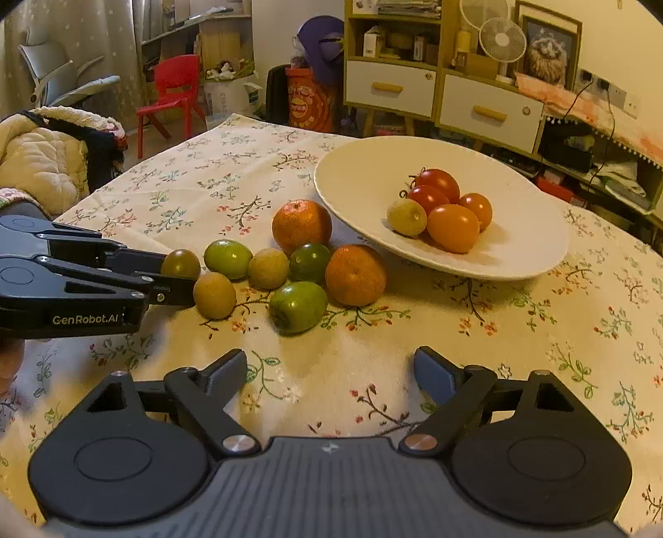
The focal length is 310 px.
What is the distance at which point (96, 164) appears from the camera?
431 millimetres

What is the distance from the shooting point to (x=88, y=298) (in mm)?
98

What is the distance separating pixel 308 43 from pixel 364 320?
1.352m

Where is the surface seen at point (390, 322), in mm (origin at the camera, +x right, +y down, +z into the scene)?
(35, 24, 177)

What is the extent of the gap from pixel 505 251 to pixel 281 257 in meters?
0.161

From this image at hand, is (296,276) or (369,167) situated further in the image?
(369,167)

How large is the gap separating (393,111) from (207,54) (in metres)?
1.140

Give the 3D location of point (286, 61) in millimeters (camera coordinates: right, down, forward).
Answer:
(-235, -1218, 1378)

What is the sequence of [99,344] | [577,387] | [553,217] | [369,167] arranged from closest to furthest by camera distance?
1. [577,387]
2. [99,344]
3. [553,217]
4. [369,167]

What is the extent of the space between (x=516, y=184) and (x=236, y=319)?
0.275 m

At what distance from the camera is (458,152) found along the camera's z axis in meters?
0.284

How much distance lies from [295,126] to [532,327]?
144.2 cm

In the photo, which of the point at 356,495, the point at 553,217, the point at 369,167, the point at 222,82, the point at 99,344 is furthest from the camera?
the point at 222,82

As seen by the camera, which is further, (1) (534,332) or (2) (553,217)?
(2) (553,217)

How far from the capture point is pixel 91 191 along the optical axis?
0.432 metres

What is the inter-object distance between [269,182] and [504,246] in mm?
233

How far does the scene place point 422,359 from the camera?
129 mm

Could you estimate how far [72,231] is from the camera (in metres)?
0.150

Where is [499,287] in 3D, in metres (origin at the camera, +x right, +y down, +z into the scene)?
(0.121, 0.004, 0.196)

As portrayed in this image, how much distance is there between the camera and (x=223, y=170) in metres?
0.333

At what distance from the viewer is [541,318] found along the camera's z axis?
176 millimetres

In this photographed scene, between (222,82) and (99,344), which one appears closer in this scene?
(99,344)

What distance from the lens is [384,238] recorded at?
0.575ft
